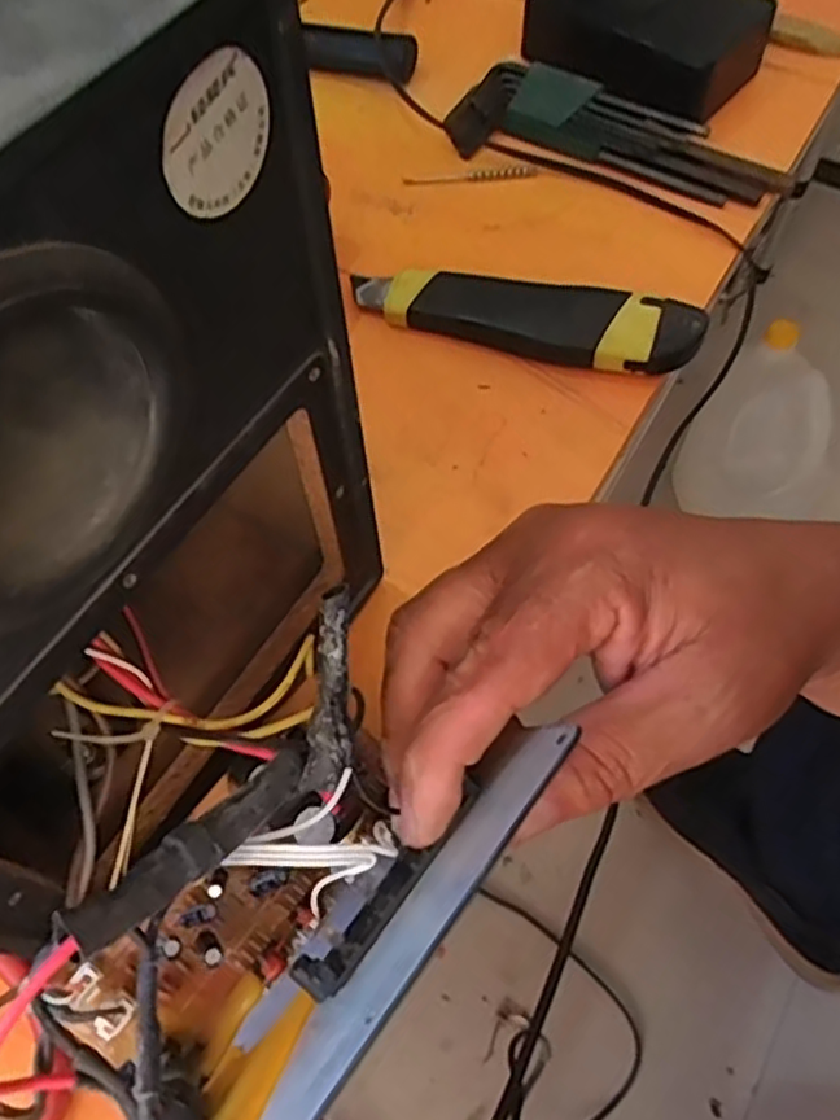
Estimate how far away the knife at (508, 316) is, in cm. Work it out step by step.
Opposite edges: (353, 300), (703, 341)
Physical size across the line of sight ≈ 16.1 cm
Apparent size = sqrt((703 - 353)^2 + (341 - 300)^2) = 352 px
Focal length ≈ 830 px
Distance from the camera = focal length * physical size / apparent size = 830 * 16.1 / 352 = 38.0 cm
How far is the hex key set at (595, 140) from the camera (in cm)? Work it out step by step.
Opposite edges: (446, 115), (789, 182)
Physical size across the line of sight ≈ 18.5 cm
Apparent size = sqrt((789 - 446)^2 + (182 - 115)^2) = 349 px
Distance from the camera = focal length * physical size / apparent size = 830 * 18.5 / 349 = 44.0 cm
